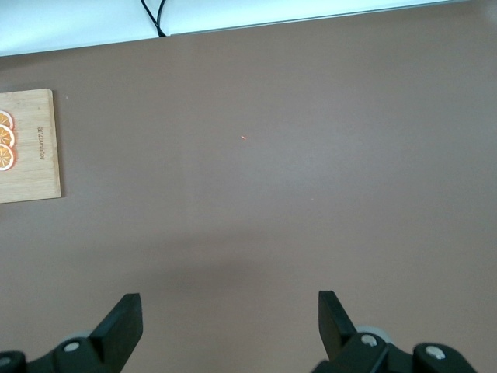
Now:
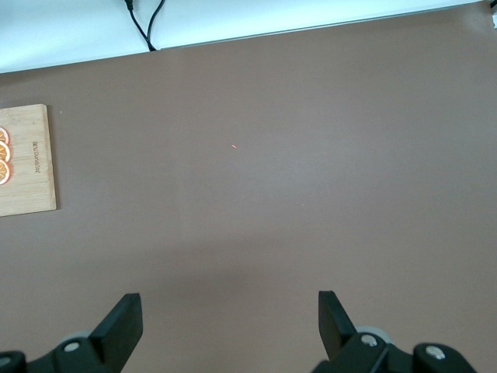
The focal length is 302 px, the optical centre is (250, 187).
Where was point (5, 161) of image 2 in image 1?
[10, 146]
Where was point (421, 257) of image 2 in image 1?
[431, 256]
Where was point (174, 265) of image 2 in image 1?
[180, 257]
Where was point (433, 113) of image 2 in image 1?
[450, 108]
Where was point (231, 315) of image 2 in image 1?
[237, 309]
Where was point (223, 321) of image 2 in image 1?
[228, 314]
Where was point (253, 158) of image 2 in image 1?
[263, 150]
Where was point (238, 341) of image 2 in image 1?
[243, 335]
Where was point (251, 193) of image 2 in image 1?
[260, 185]
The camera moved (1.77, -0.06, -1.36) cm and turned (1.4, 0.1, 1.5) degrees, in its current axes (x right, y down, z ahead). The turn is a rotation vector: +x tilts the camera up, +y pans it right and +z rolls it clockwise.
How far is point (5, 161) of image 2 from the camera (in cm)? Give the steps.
Same point in image 1: (10, 146)
Lens distortion: small
Without the rotation = (10, 146) rotated by (-1.4, -0.1, -1.5) degrees = (9, 160)
Shift in x = 9 - 5 = 4 px, too small to triangulate
Depth ≈ 65.8 cm
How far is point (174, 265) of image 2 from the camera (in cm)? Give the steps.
Same point in image 1: (180, 257)
Lens distortion: small
Without the rotation = (180, 257) rotated by (-1.4, -0.1, -1.5) degrees = (181, 267)
Shift in x = 181 - 174 = 7 px, too small to triangulate
Depth ≈ 65.7 cm
